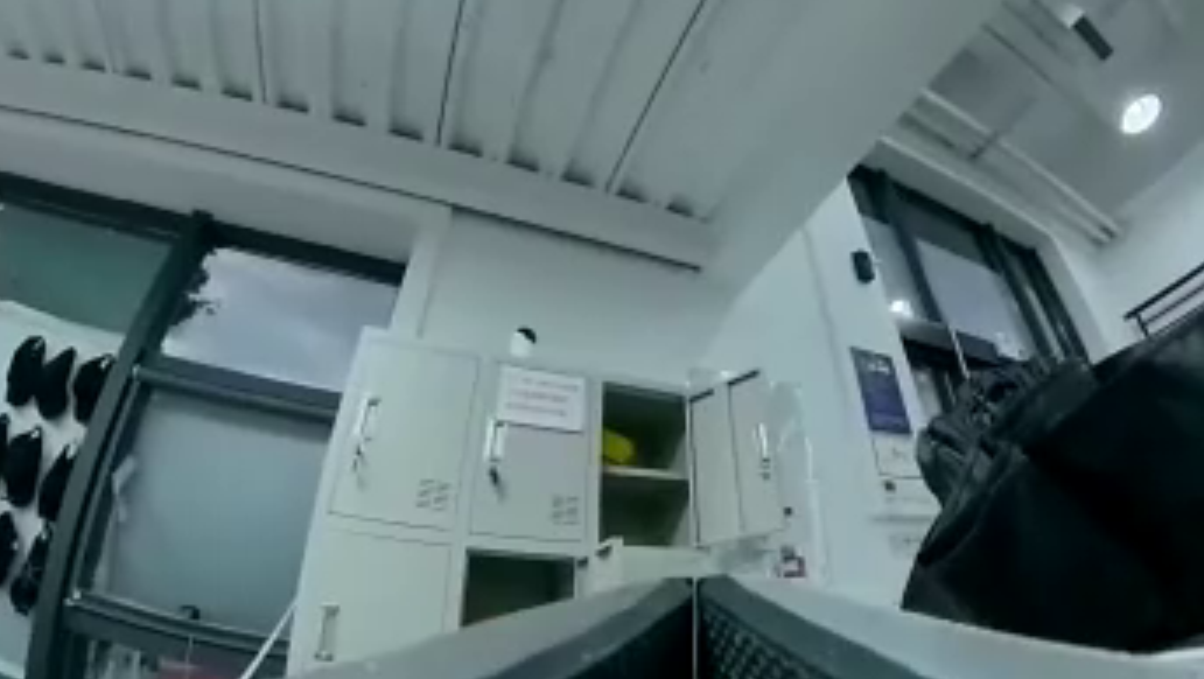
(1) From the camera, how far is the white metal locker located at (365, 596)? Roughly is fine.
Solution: ~90 centimetres
